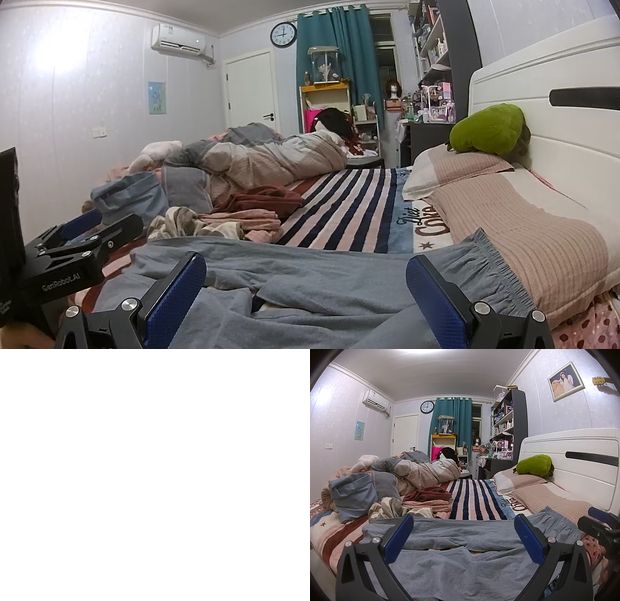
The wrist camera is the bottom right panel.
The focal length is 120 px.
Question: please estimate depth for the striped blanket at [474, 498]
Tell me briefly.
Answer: That's 2.9 ft.

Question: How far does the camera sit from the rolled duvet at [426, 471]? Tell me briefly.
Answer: Around 3.2 ft.

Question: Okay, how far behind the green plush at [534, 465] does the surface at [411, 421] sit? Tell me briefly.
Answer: About 6.7 ft further away.

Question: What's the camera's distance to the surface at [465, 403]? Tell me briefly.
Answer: Maybe 9.1 ft.

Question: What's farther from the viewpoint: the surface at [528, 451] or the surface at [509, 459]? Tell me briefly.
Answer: The surface at [509, 459] is farther.

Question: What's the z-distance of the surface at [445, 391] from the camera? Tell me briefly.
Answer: About 8.5 ft.

